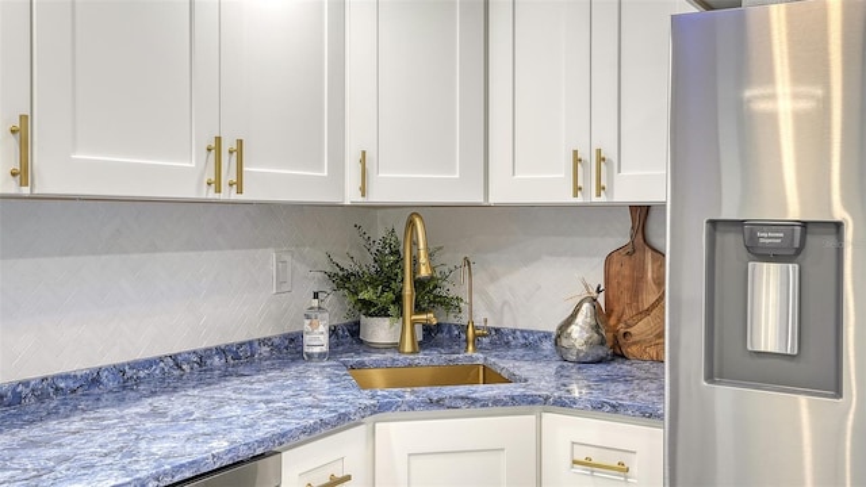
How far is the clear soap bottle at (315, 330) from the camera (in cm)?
246.3
